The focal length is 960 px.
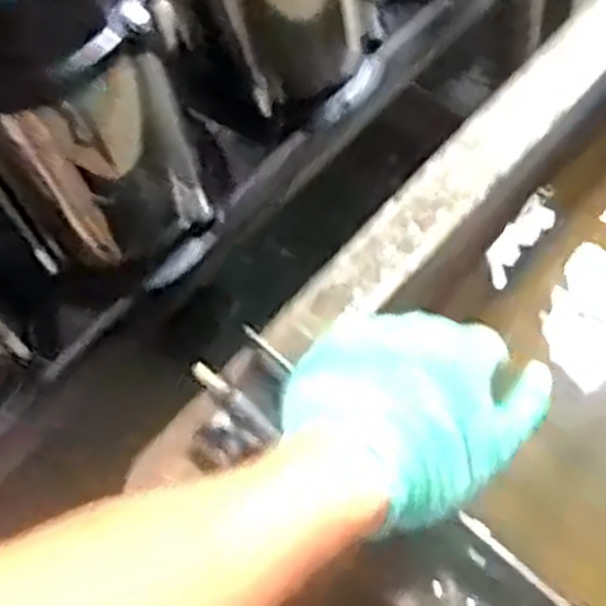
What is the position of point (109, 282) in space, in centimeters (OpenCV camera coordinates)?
(-11.6, -1.5, 60.7)

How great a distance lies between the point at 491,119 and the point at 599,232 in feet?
0.698

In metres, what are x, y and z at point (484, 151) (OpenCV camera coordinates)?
(0.119, -0.099, 0.613)

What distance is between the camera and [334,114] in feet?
2.066

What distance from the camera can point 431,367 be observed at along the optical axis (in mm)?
488

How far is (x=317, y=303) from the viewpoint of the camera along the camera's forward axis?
0.593 meters

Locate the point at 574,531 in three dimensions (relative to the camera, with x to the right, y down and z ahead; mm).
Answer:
(197, 163, 702)

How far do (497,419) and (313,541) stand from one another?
12.9 centimetres

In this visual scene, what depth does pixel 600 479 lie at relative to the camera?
694 millimetres

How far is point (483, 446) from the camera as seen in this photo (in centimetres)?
47.7

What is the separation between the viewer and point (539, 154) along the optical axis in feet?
2.064

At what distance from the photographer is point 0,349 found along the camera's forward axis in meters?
0.567

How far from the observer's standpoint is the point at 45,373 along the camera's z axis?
1.935ft

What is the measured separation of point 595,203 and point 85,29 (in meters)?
0.494

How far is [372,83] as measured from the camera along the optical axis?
639mm
